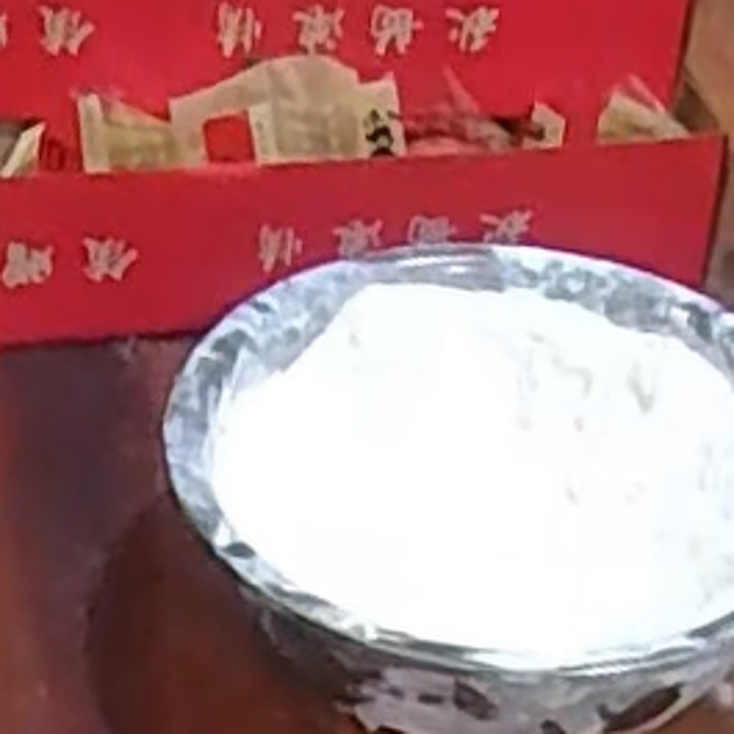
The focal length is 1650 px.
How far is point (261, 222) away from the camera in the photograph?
2.334ft

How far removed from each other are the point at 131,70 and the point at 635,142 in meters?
0.22

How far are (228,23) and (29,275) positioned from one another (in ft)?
0.46

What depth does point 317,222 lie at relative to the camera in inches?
28.16

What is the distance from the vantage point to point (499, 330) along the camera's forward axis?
63.6cm

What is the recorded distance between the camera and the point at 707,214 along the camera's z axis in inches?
28.55

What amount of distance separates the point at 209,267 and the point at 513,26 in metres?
0.17

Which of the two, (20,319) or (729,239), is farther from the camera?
(729,239)

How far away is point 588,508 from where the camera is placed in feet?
1.93

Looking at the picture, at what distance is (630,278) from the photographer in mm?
641

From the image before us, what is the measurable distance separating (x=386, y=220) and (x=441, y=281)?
83mm

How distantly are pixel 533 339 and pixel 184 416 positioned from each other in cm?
14.7

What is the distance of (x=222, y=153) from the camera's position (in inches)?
27.28

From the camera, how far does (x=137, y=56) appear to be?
2.316ft

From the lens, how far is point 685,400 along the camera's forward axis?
60.7 cm

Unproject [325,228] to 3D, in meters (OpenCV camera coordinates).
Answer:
(-0.018, -0.060, 0.716)

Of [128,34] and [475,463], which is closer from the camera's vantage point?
[475,463]

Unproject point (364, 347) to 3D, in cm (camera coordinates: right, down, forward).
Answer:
(-0.1, -0.8, 63.2)

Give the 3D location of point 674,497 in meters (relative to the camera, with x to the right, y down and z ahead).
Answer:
(0.109, 0.046, 0.583)

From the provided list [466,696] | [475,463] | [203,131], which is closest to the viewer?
[466,696]

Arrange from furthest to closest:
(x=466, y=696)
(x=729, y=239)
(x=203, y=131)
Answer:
(x=729, y=239), (x=203, y=131), (x=466, y=696)

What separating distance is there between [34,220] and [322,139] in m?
0.13

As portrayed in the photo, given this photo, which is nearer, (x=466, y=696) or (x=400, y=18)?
(x=466, y=696)
